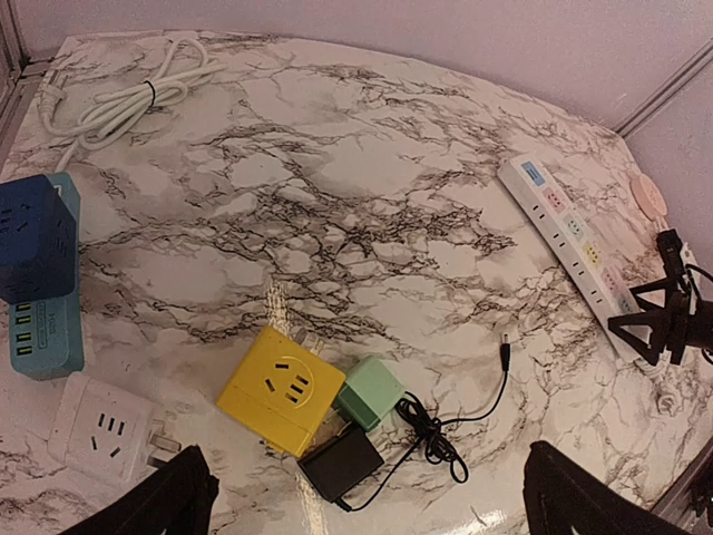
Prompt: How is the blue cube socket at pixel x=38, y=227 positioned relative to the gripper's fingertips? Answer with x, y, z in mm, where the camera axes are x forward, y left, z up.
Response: (64, 185, 80)

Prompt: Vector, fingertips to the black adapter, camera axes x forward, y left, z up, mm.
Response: (142, 11, -70)

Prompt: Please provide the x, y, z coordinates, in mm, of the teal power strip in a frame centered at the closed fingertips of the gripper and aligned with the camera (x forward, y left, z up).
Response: (96, 214, 19)

